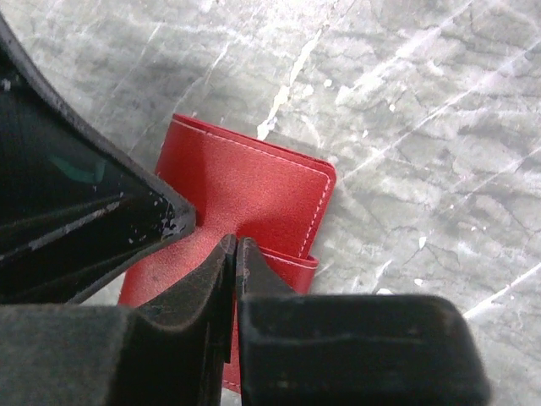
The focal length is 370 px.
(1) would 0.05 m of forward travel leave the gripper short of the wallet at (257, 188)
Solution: No
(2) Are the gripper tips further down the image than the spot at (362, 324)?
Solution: No
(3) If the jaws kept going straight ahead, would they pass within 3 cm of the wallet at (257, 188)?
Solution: Yes
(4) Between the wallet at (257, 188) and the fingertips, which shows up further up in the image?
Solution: The wallet at (257, 188)
